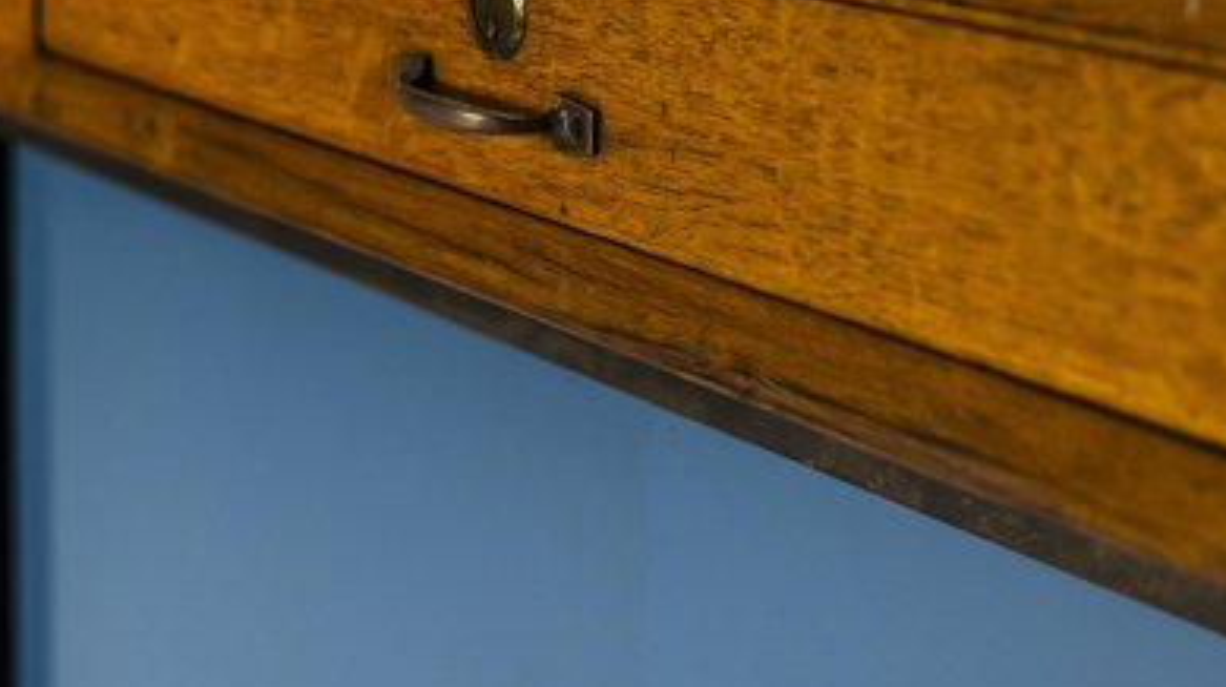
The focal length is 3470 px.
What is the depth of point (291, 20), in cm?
133.3
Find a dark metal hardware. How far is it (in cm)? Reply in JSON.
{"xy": [490, 115], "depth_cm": 119.5}
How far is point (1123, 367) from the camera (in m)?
1.019
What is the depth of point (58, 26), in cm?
149.1
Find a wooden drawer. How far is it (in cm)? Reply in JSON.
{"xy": [776, 140], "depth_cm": 111.1}
